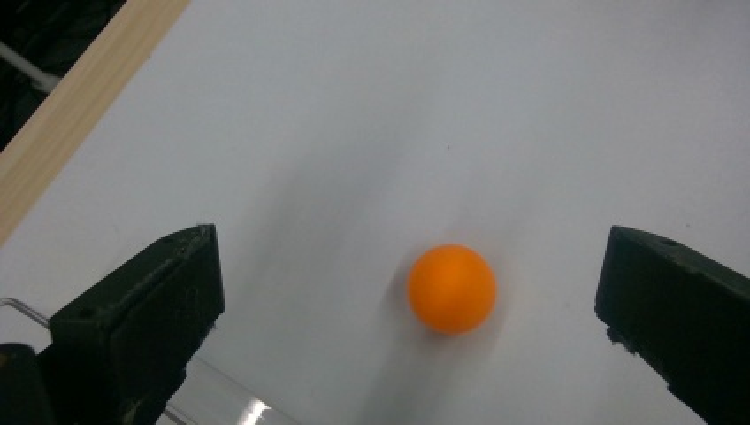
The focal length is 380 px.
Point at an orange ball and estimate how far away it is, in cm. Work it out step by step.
Location: (451, 278)
Opposite edges: (452, 245), (452, 333)
Size in pixels = 333 - 245 = 88 px
Actual size ≈ 3.8 cm
Depth = focal length × actual size / size in pixels = 380 × 3.8 / 88 = 16.4 cm
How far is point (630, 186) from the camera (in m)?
0.197
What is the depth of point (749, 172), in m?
0.190
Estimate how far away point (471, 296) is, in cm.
16.0
